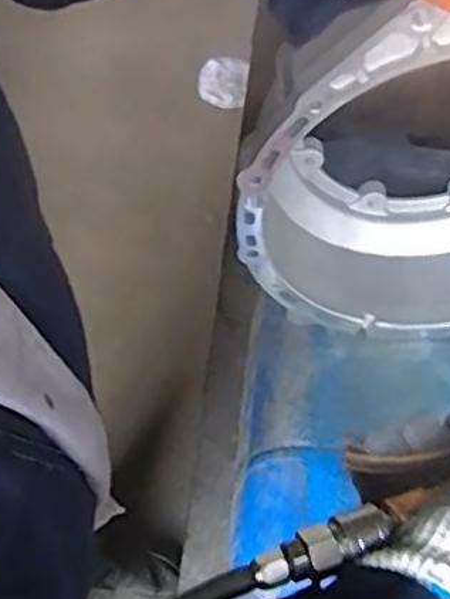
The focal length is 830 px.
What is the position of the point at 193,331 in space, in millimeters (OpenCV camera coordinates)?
(-58, 60, 1512)

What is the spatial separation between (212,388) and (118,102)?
0.827 m

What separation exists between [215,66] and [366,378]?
1.257 meters

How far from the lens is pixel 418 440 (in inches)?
16.66

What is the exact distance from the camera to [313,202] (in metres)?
0.744

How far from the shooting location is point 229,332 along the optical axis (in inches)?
39.61

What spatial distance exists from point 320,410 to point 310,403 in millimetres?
11

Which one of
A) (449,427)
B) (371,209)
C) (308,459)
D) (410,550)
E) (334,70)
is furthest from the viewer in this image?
(371,209)

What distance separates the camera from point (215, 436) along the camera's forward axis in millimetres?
926

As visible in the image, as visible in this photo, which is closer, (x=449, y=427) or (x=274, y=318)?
(x=449, y=427)

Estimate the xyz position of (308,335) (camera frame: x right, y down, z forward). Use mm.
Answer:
(74, 33, 734)

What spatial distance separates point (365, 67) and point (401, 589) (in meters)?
0.316

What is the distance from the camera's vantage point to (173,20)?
1929 millimetres

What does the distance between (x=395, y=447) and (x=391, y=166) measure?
49.5 cm

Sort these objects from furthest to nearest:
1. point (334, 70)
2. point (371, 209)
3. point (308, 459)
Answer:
point (371, 209) → point (308, 459) → point (334, 70)

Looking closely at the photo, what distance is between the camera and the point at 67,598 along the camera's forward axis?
296 mm

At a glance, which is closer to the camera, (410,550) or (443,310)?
(410,550)

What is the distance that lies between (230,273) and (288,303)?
1.213 ft

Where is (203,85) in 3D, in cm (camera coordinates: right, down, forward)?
(-4.7, -46.0, 180.5)

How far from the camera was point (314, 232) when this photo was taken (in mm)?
747

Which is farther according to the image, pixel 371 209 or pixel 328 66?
pixel 371 209

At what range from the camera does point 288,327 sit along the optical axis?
747 mm

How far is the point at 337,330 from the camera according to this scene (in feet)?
2.413
